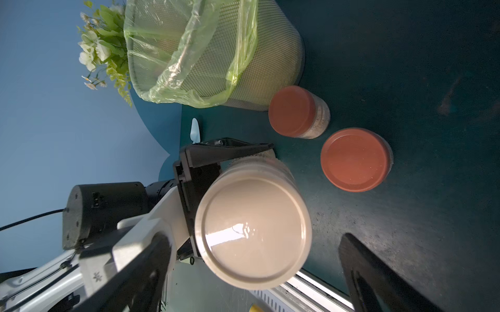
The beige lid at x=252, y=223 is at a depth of 4 inches.
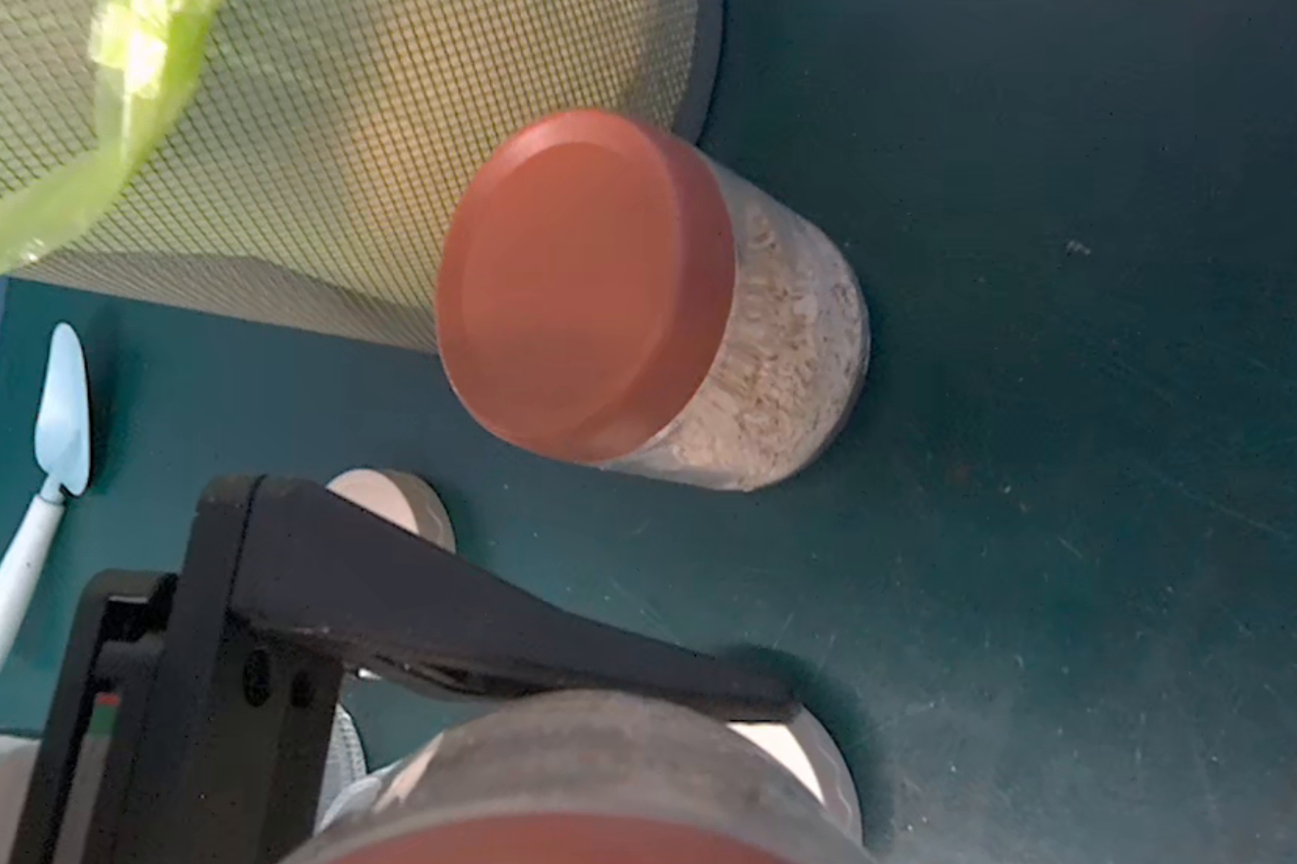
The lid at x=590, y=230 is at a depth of 10 inches.
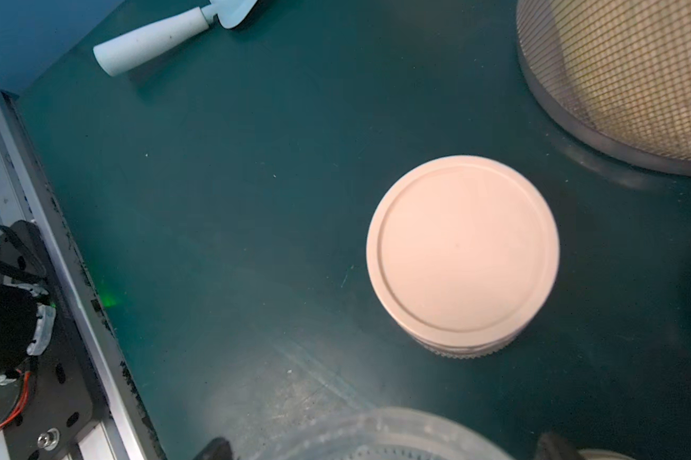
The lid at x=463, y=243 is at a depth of 6 inches.
